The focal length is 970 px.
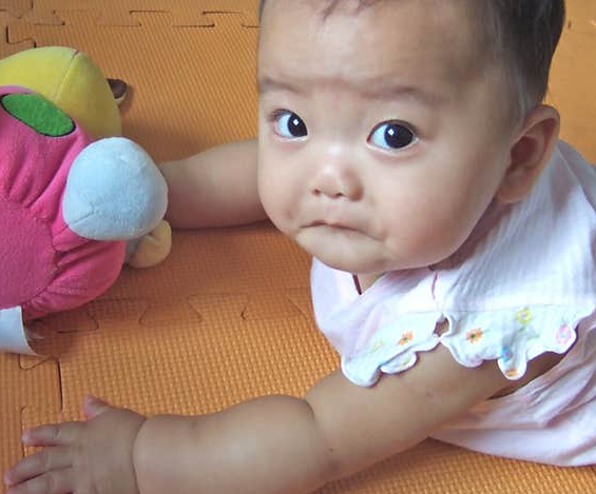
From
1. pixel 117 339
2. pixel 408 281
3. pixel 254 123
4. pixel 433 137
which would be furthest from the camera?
pixel 254 123

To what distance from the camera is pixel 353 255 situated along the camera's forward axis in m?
0.73

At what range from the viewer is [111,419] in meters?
0.84

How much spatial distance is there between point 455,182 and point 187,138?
555mm

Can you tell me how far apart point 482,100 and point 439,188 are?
0.07 meters

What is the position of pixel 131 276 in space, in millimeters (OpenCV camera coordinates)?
(-174, 31, 1002)

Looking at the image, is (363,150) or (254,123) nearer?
(363,150)

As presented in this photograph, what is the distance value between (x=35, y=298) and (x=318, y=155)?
1.11 ft

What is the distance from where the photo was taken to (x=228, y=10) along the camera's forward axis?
1408 mm

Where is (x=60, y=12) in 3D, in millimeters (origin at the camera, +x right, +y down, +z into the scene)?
(-328, -325, 1320)

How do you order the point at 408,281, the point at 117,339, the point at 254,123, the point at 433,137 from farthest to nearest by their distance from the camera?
the point at 254,123, the point at 117,339, the point at 408,281, the point at 433,137

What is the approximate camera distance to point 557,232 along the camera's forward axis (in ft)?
2.63

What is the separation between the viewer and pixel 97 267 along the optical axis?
35.0 inches

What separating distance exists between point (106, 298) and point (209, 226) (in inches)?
6.0

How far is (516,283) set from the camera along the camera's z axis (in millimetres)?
770

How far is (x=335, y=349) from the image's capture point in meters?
0.97

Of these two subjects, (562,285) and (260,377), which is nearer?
(562,285)

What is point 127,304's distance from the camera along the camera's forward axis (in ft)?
3.21

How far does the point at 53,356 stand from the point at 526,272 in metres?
0.45

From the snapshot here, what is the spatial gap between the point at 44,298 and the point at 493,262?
0.41 metres

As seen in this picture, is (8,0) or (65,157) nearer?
(65,157)

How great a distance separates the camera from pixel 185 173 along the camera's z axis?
1.05 m

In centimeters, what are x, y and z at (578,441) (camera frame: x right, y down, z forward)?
(25, 18, 88)
